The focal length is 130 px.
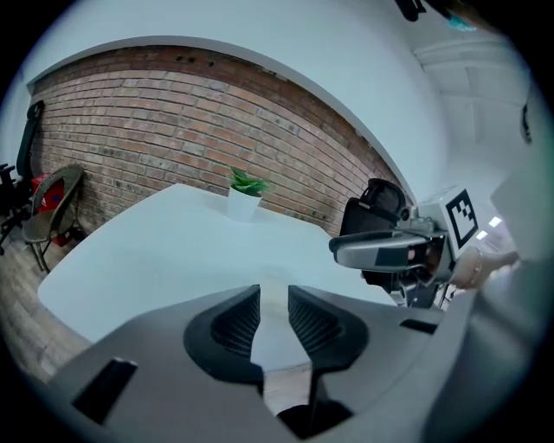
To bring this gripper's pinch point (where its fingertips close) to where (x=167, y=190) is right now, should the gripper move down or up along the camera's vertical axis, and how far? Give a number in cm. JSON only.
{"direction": "up", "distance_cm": 16.5}

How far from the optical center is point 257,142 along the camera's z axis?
0.635 meters

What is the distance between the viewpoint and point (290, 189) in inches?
31.74

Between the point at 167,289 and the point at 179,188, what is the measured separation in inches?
18.57

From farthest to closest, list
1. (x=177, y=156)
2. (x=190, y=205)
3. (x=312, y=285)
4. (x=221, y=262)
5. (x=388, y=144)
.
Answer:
(x=388, y=144) → (x=177, y=156) → (x=190, y=205) → (x=312, y=285) → (x=221, y=262)

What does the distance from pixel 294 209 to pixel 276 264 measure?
0.619 metres

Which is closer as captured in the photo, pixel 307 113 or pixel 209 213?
pixel 209 213

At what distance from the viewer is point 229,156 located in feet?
2.065

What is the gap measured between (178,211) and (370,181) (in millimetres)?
922

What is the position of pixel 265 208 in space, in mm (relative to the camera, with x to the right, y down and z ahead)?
(-73, -81, 816)

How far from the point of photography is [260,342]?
0.132 meters

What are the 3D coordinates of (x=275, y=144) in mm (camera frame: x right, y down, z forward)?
(-7, -426, 662)

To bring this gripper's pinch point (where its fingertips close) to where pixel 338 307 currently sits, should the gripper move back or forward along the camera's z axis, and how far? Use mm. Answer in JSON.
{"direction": "back", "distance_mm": 52}

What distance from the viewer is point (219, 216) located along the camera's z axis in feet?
1.297

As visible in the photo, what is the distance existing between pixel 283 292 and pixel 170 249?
8.91 inches

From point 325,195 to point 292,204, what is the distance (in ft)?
0.867

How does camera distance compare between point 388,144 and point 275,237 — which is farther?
point 388,144

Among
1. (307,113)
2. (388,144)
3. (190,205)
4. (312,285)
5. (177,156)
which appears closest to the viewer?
(312,285)

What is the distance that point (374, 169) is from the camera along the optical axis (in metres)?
0.916

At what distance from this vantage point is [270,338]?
141 mm

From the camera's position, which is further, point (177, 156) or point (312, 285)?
point (177, 156)

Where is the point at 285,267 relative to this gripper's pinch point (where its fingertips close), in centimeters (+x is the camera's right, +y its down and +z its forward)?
(1.2, 5.9, 19.1)

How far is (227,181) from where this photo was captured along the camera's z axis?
0.684m

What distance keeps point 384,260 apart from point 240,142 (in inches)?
29.26

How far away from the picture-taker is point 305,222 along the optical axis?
746 mm

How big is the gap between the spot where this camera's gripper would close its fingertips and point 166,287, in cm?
17.2

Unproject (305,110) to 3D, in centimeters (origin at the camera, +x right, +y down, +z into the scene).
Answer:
(16.1, -63.6, 61.0)
